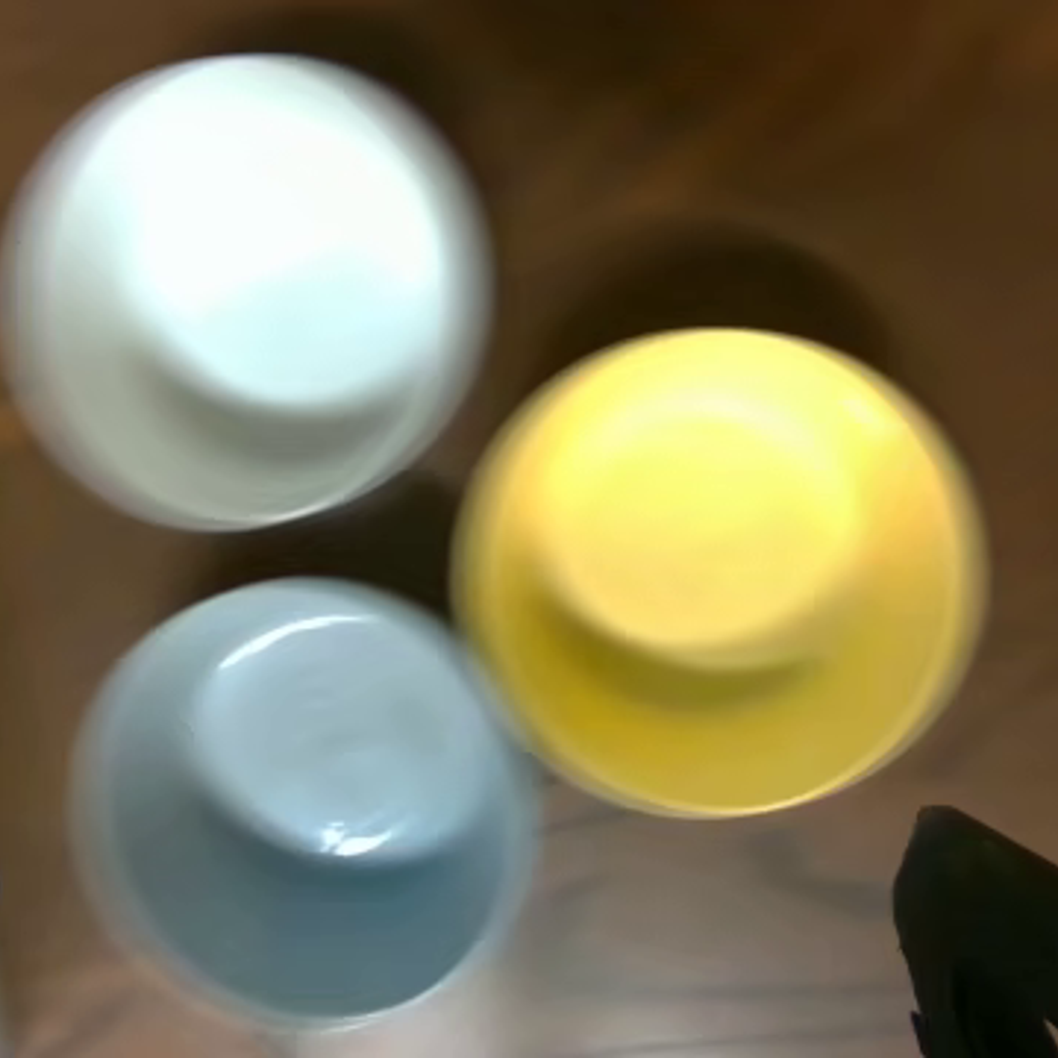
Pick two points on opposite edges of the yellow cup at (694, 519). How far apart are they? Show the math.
Physical size ≈ 12.5 cm
Edges: (600, 357), (848, 783)
Size in pixels = √((848 - 600)² + (783 - 357)²) = 493 px
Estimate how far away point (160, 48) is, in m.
0.29
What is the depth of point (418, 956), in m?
0.27
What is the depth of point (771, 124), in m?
0.27
